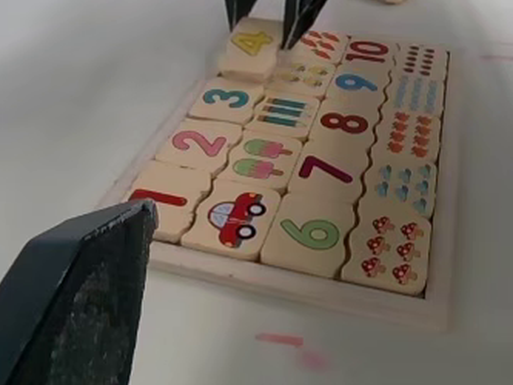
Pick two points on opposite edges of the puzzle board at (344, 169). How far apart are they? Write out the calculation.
Actual size ≈ 12.8 cm
Endpoints: (158, 131), (457, 192)
Size in the image = sqrt((457 - 158)^2 + (192 - 131)^2) = 305 px
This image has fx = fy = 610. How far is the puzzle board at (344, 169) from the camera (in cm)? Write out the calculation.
Distance from the camera = focal length * actual size / size in the image = 610 * 12.8 / 305 = 25.6 cm
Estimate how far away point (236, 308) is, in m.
0.189
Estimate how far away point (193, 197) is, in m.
0.226
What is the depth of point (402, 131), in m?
0.270
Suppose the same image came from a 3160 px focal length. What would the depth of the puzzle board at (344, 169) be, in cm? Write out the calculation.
Distance from the camera = focal length * actual size / size in the image = 3160 * 12.8 / 305 = 132.6 cm
